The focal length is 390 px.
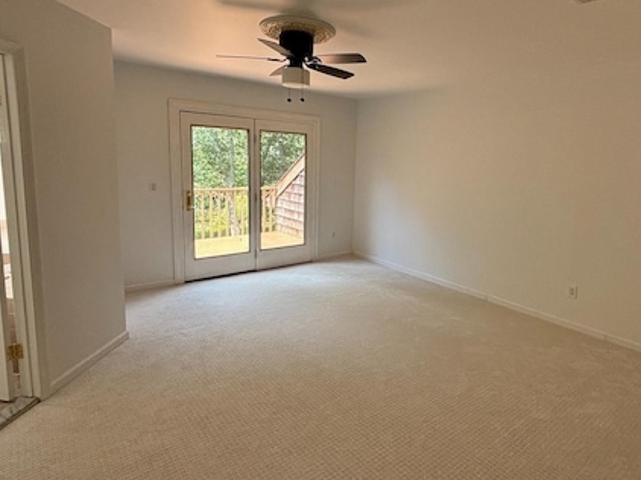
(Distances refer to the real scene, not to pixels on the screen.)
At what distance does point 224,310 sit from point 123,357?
100 centimetres

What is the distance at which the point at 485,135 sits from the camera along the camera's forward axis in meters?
3.91

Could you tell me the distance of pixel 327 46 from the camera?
295cm

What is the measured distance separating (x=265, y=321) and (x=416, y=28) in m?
2.67

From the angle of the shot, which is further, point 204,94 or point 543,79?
point 204,94

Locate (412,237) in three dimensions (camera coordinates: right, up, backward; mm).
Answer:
(1216, 49, -4979)

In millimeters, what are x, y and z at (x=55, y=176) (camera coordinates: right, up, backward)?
(-1565, 394, -2506)

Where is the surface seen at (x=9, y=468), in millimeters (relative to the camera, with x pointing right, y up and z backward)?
(-1410, -1038, -2053)

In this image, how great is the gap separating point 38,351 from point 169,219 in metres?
2.16

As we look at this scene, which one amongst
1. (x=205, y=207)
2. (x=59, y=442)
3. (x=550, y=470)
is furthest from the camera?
(x=205, y=207)

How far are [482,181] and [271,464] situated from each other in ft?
10.8

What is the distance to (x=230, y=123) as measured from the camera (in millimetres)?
4628

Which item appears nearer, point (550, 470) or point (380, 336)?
point (550, 470)

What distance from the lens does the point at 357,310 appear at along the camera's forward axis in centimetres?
386

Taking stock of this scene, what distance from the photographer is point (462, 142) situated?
4154 millimetres

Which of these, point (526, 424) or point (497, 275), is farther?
point (497, 275)

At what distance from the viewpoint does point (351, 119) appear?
553 centimetres

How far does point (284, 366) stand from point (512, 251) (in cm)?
252

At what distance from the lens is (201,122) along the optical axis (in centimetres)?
445

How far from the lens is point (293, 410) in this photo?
2384 millimetres

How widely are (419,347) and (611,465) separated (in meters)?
1.42

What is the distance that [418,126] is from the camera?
183 inches

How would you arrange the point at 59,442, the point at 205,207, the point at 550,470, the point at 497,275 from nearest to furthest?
the point at 550,470
the point at 59,442
the point at 497,275
the point at 205,207
